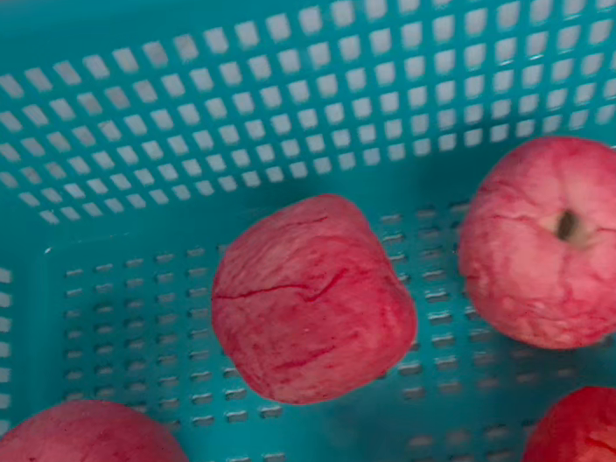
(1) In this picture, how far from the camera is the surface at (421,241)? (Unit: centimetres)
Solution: The camera is 25.4 centimetres from the surface at (421,241).
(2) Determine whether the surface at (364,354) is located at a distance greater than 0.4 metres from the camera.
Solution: nope
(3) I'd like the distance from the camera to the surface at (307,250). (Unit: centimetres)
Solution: 19.2 centimetres.
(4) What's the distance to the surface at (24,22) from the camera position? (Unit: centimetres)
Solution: It's roughly 19.9 centimetres from the lens.
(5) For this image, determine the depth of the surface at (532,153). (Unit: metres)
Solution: It's about 0.189 metres away.
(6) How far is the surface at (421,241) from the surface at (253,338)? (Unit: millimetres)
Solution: It's about 94 millimetres.
